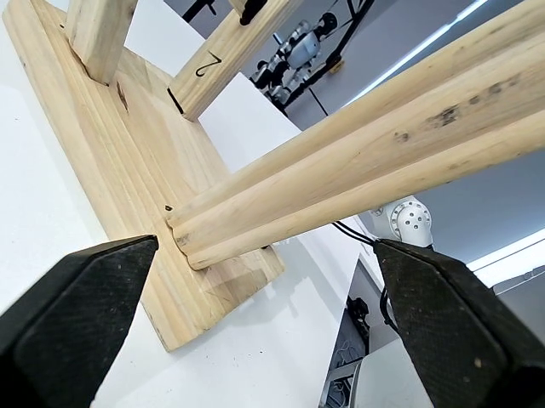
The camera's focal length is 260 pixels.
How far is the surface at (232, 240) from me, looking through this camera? 0.143 meters
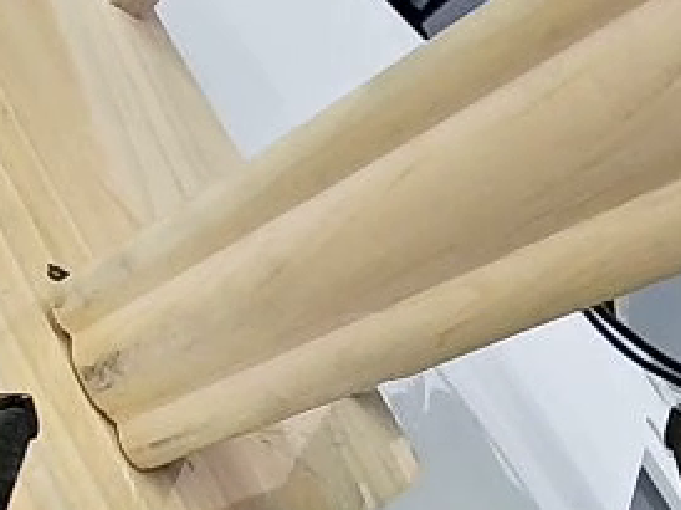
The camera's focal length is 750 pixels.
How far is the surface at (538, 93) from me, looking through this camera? 0.096 meters
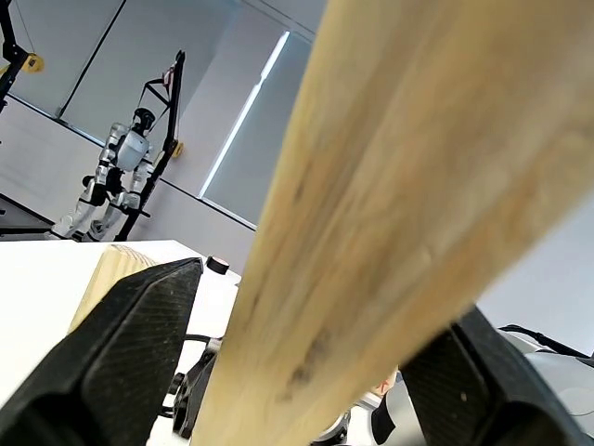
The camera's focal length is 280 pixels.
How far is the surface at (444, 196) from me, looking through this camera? 0.052 meters
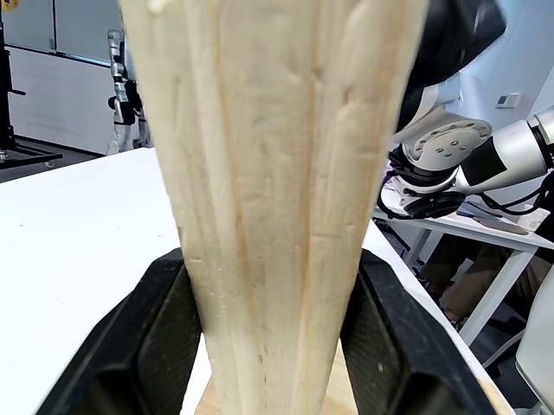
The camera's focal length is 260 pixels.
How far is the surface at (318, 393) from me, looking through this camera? 0.089 meters
